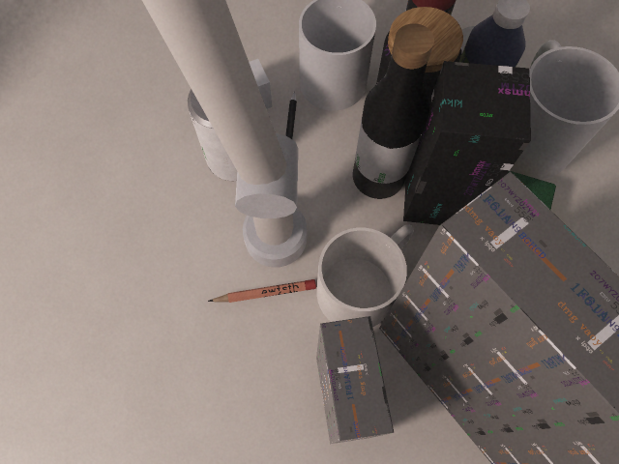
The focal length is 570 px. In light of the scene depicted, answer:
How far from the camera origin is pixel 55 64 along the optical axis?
0.714m

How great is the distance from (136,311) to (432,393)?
0.317 m

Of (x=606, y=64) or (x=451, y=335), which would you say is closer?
(x=451, y=335)

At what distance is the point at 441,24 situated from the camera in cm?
57.3

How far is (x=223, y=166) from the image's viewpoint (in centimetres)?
61.8

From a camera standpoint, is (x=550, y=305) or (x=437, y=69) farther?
(x=437, y=69)

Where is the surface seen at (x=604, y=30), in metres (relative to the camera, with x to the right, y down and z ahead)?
(0.370, -0.253, 0.733)

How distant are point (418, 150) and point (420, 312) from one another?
19.8 centimetres

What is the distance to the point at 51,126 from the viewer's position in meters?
0.680

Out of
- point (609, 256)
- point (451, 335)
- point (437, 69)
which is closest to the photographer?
point (451, 335)

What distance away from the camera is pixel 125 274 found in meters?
0.613

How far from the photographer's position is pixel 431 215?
2.009ft

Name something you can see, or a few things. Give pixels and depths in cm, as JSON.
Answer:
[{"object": "pencil", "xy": [267, 291], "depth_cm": 59.7}, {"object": "box", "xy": [467, 138], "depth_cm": 46.6}, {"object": "mug", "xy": [362, 274], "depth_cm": 61.1}]

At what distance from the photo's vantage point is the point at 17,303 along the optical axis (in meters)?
0.600

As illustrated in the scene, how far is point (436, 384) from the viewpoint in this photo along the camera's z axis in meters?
0.538

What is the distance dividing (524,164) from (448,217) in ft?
0.357

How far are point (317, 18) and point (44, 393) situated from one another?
19.74 inches

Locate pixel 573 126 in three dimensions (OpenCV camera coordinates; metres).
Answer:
(0.250, -0.101, 0.554)
